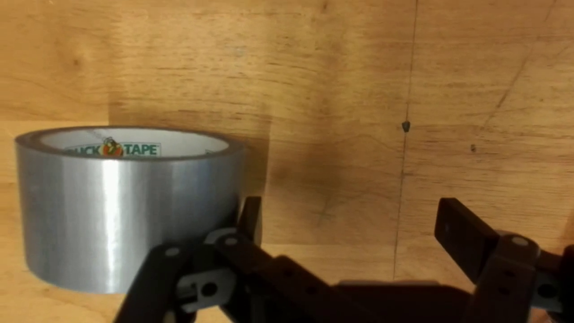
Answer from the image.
the spot at pixel (x=356, y=122) distance from viewpoint	19 centimeters
the spot at pixel (x=536, y=70) or the spot at pixel (x=50, y=184) in front	the spot at pixel (x=50, y=184)
the spot at pixel (x=53, y=76) depth estimate	19 centimeters
the spot at pixel (x=150, y=125) depth estimate	19 centimeters
the spot at pixel (x=556, y=211) compared to the spot at pixel (x=47, y=201), nearer	the spot at pixel (x=47, y=201)
